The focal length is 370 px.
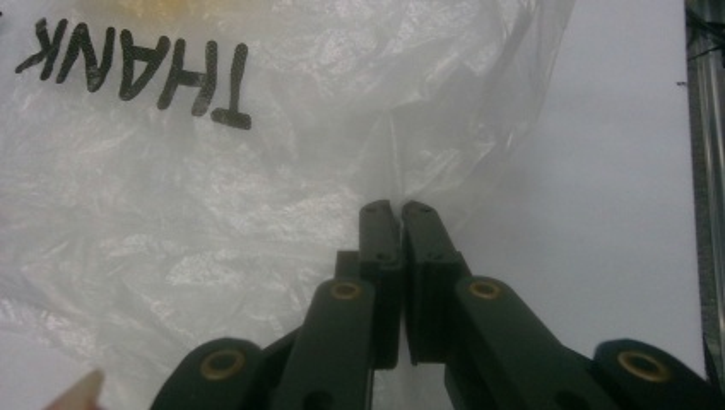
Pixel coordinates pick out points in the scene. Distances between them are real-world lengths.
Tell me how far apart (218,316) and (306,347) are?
0.08 meters

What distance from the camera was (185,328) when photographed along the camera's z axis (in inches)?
4.73

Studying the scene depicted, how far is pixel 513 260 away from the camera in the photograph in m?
0.13

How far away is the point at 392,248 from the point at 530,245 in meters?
0.07

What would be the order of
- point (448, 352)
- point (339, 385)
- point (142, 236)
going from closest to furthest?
point (339, 385) → point (448, 352) → point (142, 236)

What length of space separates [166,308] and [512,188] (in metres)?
0.13

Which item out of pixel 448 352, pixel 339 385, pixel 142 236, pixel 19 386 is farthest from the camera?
pixel 142 236

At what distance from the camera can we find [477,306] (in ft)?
0.21

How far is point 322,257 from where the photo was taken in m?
0.12

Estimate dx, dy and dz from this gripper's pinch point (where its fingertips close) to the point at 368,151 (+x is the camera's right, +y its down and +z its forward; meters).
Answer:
(-0.006, -0.028, 0.033)

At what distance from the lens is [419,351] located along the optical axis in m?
0.08

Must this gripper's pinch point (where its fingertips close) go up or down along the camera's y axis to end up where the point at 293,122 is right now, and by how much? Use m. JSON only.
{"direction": "up", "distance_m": 0.042}

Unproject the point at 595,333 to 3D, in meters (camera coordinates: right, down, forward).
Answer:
(0.079, 0.044, 0.124)

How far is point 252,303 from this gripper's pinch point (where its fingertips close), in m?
0.05

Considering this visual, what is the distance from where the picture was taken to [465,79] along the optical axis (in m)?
0.15

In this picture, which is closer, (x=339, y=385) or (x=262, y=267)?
(x=339, y=385)

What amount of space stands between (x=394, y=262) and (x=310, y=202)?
68 millimetres

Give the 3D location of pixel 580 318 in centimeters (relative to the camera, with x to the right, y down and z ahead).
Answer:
(7.4, 3.9, 12.6)

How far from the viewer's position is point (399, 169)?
0.14 m

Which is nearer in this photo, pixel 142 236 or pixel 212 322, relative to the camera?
pixel 212 322

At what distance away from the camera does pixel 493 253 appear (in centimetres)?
13.6

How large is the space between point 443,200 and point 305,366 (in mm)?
91

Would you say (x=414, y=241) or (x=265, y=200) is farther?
(x=265, y=200)

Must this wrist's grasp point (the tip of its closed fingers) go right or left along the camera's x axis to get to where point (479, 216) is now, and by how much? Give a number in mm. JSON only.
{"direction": "right", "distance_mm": 33}

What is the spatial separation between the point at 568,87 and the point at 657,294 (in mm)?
86

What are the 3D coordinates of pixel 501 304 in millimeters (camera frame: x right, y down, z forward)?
(25, 18, 65)

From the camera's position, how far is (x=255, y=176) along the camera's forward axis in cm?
14.9
